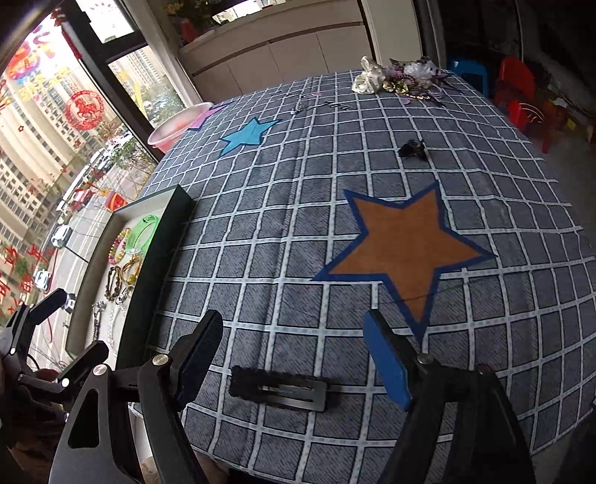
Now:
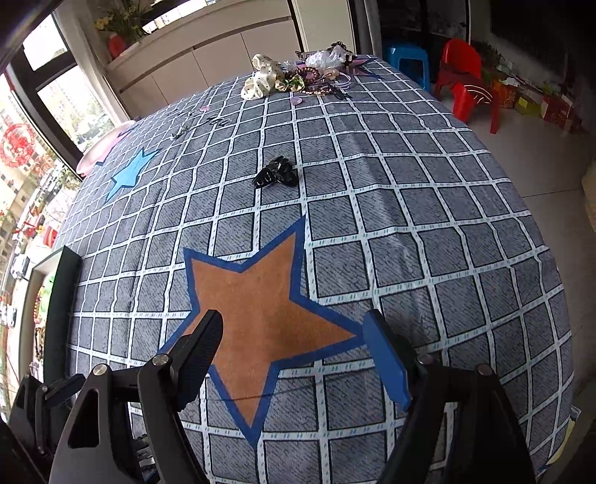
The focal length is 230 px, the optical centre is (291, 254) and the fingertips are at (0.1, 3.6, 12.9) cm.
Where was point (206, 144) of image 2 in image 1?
[335, 121]
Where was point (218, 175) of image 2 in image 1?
[360, 144]
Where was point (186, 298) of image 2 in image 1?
[353, 225]
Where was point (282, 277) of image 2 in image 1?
[432, 215]
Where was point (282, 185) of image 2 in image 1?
[417, 159]
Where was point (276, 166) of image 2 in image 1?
[415, 145]
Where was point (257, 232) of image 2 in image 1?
[407, 185]
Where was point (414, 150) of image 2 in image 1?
[496, 151]
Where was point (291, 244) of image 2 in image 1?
[433, 195]
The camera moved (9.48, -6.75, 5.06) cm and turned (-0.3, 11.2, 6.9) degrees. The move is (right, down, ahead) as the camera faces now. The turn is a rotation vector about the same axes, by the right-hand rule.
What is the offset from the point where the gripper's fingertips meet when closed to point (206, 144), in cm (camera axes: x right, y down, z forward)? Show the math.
Match in image 1: (335, 121)
Lens distortion: too large to triangulate
Depth by eye ~ 26.5 cm
Right of the camera ~ -11.3 cm
Down from the camera ~ -14.6 cm
Offset = (right, down, depth) - fingertips = (-11.3, -14.6, 26.5) - (0.1, 3.6, 12.9) = (-11.4, -18.2, 13.6) cm
Between the fingers? no
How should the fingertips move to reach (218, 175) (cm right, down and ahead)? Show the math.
Match in image 1: (360, 144)
Lens distortion: too large to triangulate
Depth by eye ~ 22.5 cm
Right of the camera ~ -7.7 cm
Down from the camera ~ -8.4 cm
Offset = (right, down, depth) - fingertips = (-7.7, -8.4, 22.5) - (0.1, 3.6, 12.9) = (-7.8, -12.0, 9.6) cm
Between the fingers? no
